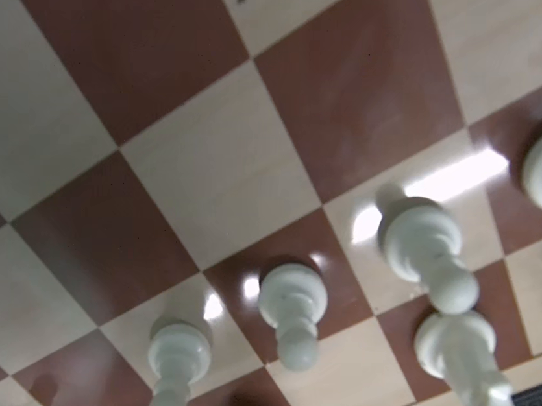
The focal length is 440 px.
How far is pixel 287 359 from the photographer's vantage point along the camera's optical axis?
8.1 centimetres

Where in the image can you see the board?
(107, 54)

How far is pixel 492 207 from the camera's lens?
97 mm

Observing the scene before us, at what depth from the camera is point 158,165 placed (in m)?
0.092

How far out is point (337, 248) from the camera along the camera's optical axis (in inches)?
3.90

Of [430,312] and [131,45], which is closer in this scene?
[131,45]

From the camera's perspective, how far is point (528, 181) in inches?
3.59

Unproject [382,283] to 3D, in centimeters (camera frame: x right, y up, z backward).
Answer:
(2.6, -1.8, -10.3)

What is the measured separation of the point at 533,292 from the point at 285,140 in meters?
0.068

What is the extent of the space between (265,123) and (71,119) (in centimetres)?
3.8

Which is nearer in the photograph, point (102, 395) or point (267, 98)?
point (267, 98)

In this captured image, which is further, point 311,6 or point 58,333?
point 58,333

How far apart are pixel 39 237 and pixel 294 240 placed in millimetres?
57

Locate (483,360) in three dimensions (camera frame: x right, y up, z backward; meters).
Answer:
(0.045, -0.032, -0.092)

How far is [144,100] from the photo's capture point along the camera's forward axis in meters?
0.088

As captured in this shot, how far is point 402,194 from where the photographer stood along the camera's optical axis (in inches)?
3.76

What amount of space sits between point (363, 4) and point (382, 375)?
81 mm

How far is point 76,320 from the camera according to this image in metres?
0.104
